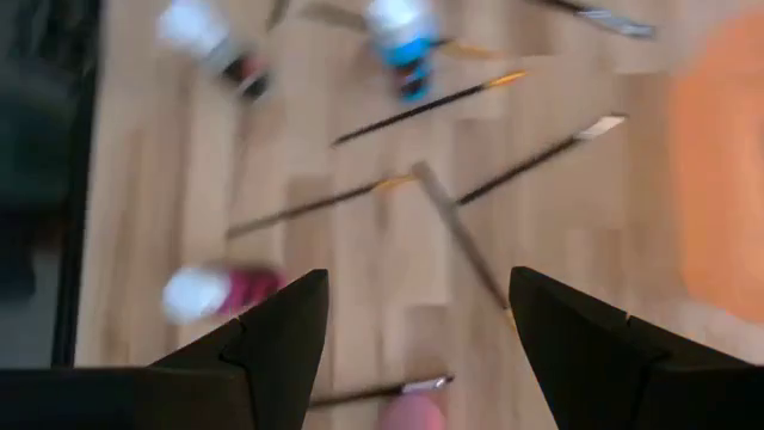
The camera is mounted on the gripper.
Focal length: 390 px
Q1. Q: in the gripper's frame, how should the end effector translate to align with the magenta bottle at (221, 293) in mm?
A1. 116 mm left, 75 mm down

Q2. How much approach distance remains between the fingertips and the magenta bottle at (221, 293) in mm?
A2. About 113 mm

